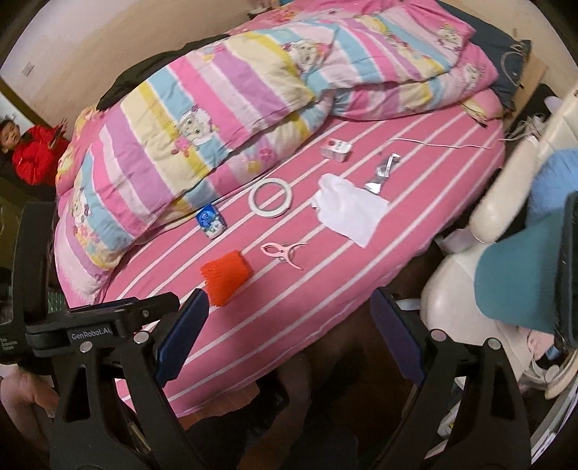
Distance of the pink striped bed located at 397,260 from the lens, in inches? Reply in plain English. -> The pink striped bed located at 397,260 appears at a camera distance of 17.2in.
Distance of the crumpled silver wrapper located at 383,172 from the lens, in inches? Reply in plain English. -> The crumpled silver wrapper located at 383,172 appears at a camera distance of 18.7in.
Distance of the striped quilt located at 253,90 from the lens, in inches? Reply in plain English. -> The striped quilt located at 253,90 appears at a camera distance of 16.3in.
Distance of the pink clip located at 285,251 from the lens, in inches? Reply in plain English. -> The pink clip located at 285,251 appears at a camera distance of 18.0in.
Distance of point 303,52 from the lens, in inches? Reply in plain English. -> Point 303,52 appears at a camera distance of 15.9in.
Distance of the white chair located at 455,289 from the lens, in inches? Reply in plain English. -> The white chair located at 455,289 appears at a camera distance of 15.4in.
